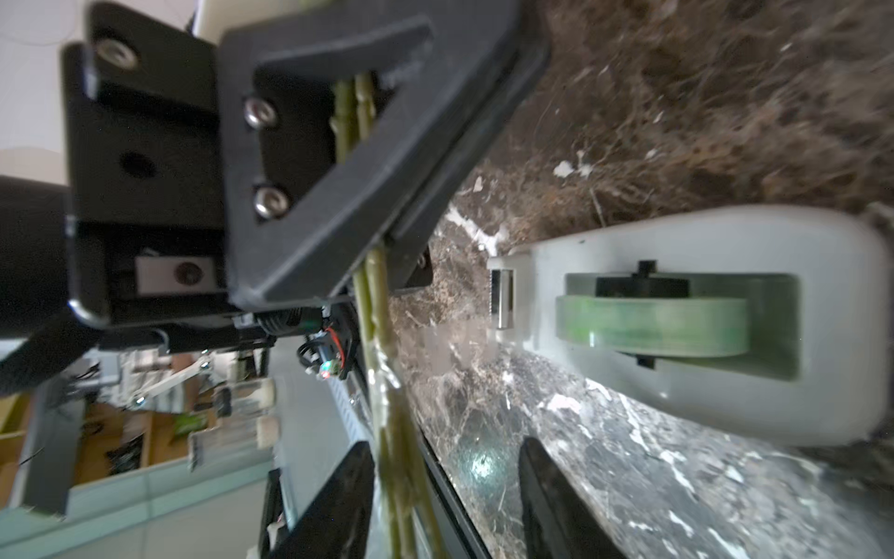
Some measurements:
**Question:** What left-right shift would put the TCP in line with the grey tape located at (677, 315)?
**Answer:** right 61 millimetres

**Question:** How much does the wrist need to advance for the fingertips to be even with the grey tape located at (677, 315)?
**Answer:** 8 millimetres

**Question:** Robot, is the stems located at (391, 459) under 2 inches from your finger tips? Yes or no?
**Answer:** yes

